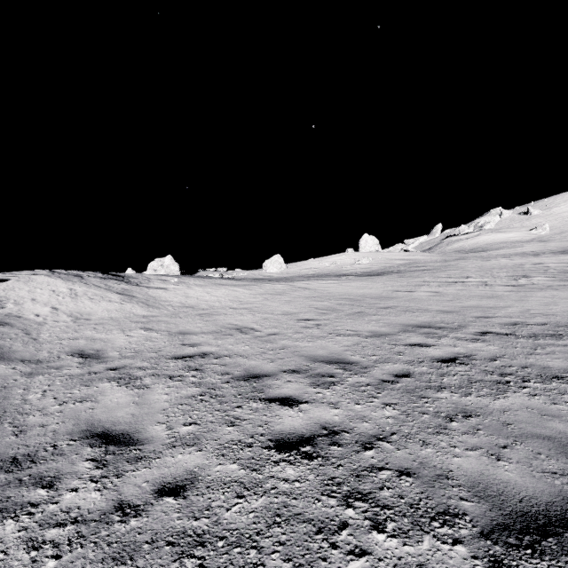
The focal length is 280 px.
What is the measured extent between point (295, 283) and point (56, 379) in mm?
16571

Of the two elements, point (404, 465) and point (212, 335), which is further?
point (212, 335)

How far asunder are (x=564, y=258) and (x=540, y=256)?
648cm

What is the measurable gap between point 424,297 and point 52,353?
14.2 metres

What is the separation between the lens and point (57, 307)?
420 inches

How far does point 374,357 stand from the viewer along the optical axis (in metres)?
6.29

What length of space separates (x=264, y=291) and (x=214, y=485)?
14.0 metres

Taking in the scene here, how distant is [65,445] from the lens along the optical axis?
3561mm

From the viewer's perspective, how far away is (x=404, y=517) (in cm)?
237

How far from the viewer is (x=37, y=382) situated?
18.0ft

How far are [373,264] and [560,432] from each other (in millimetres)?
32515

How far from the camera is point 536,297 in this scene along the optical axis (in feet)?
40.4

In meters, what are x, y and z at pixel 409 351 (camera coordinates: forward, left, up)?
(6.53, -2.89, -1.56)

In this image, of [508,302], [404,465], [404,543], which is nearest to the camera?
[404,543]

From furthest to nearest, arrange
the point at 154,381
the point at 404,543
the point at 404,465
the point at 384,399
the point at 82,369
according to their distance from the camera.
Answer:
1. the point at 82,369
2. the point at 154,381
3. the point at 384,399
4. the point at 404,465
5. the point at 404,543

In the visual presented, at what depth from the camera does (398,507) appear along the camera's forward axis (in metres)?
2.48

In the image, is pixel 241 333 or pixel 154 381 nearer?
pixel 154 381

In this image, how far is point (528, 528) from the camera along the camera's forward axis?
2.20 meters

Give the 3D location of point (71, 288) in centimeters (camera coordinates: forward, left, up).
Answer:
(1287, 963, -22)

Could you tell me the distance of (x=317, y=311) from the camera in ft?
37.7

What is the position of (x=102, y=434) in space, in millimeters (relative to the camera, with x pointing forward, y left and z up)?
(3760, 2403, -1992)

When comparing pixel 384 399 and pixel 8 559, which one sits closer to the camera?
pixel 8 559

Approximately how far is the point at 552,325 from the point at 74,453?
37.0 feet
